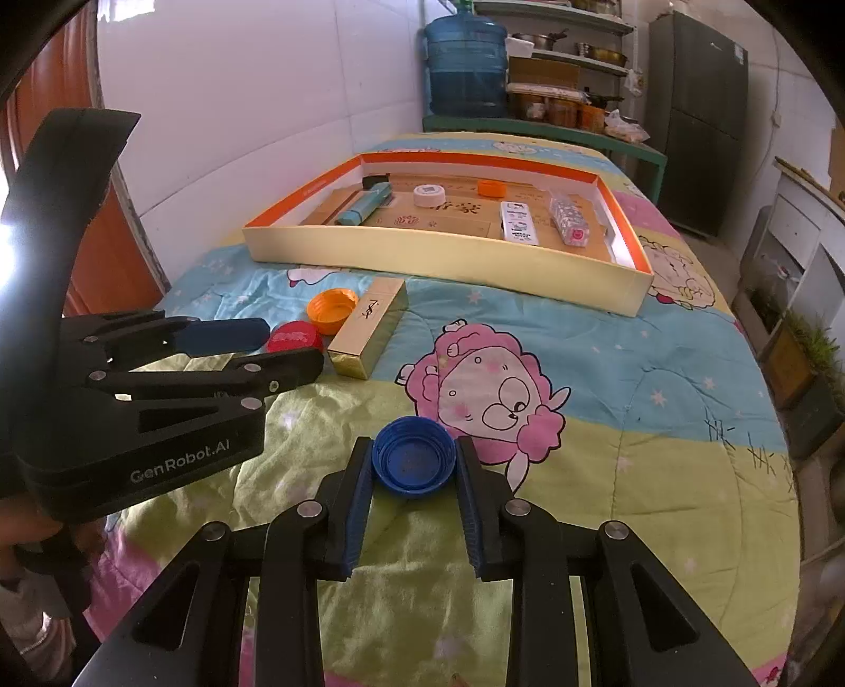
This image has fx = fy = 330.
> Measured side to side, is the blue cap at (412, 452) larger than 0.06 m? Format: JSON
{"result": false}
> Identify whichever of the red cap at (291, 335) and the blue cap at (412, 452) lies farther from the camera. Format: JSON
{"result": "red cap"}
